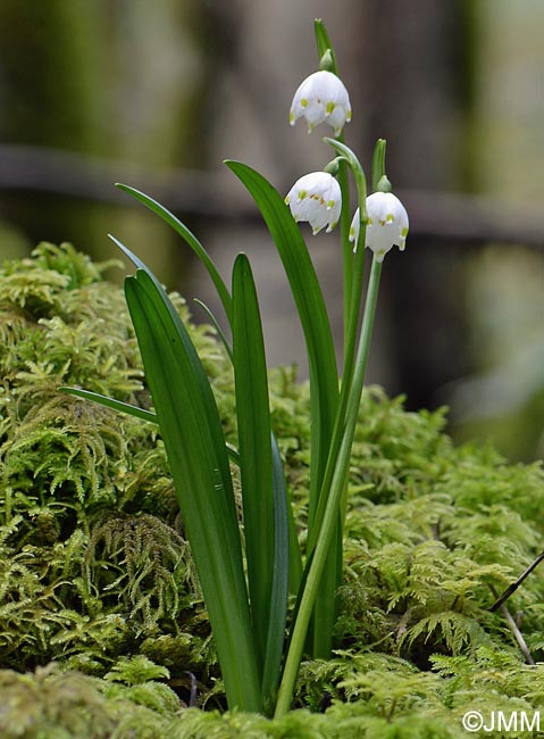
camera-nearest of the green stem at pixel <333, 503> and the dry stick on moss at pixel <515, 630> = the green stem
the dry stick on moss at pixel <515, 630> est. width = 0.1 inches
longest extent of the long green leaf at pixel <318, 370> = 6.1 inches
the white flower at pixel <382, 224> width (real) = 0.8 inches
